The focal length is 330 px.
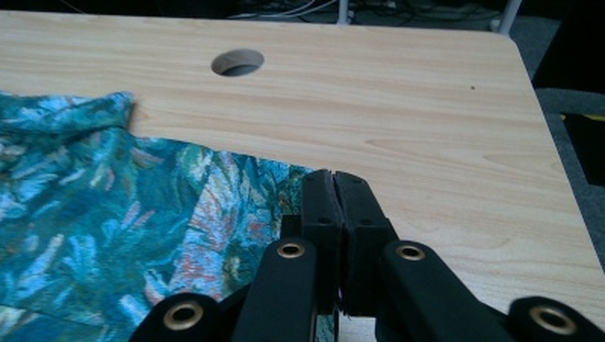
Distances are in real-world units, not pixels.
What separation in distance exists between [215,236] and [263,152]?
0.239 feet

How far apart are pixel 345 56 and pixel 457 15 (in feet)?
5.58

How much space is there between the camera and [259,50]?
32.3cm

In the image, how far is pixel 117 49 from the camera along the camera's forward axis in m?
0.34

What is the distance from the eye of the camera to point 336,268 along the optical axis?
0.08m

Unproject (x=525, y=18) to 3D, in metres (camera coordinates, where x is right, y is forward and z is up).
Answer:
(1.093, 1.610, 0.745)

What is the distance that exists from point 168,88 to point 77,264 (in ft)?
0.55

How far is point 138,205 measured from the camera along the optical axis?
19.8 cm

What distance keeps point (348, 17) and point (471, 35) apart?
1509mm

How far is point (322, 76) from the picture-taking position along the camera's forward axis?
28.6cm

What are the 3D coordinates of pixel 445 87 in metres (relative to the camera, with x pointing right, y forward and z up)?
(0.115, 0.265, 0.067)

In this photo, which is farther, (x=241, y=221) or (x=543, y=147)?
(x=543, y=147)

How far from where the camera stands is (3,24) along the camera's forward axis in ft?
1.33

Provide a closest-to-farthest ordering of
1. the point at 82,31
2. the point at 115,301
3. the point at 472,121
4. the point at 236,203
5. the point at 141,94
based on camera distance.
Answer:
the point at 115,301
the point at 236,203
the point at 472,121
the point at 141,94
the point at 82,31

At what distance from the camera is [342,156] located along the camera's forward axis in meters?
0.22

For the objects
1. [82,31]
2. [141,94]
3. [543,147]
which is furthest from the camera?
[82,31]

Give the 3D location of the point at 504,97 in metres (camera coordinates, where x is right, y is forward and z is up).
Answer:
(0.155, 0.251, 0.056)

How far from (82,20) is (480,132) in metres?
0.46

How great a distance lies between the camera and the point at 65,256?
176 millimetres

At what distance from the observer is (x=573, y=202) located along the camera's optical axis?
0.19m

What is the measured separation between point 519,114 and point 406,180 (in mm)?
110

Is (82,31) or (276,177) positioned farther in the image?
(82,31)

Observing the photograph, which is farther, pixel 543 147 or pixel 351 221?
pixel 543 147
